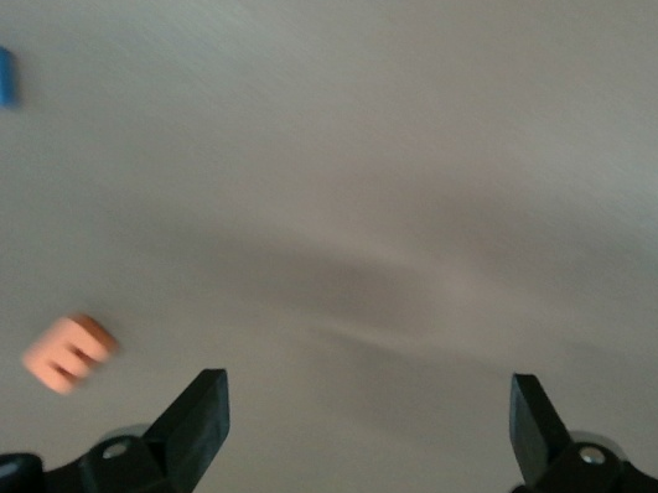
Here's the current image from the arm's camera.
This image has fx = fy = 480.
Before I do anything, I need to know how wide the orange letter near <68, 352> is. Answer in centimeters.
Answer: 3.7 cm
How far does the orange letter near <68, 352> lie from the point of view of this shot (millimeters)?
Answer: 209 mm
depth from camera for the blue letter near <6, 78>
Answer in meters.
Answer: 0.192 m
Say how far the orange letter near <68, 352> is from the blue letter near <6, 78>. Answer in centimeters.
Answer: 11.7 cm
